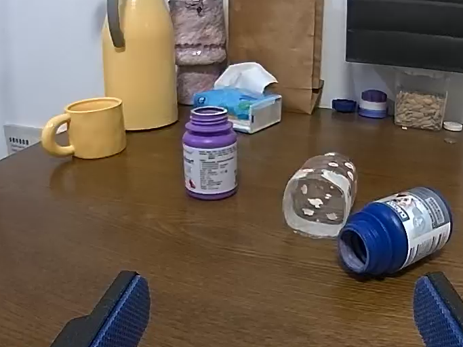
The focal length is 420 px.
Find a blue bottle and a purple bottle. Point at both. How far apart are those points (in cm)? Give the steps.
Blue bottle: pixel (395, 233), depth ≈ 32.1 cm
Purple bottle: pixel (211, 162), depth ≈ 45.5 cm
Difference across the image ≈ 17.7 cm
Depth difference = 45.5 − 32.1 = 13.4 cm
Distance = √(difference across the image² + depth difference²) = √(17.7² + 13.4²) = 22.2 cm
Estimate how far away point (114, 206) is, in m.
0.453
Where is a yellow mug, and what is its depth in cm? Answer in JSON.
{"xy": [89, 128], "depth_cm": 57.1}
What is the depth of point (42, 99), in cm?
119.3
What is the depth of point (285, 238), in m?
0.404
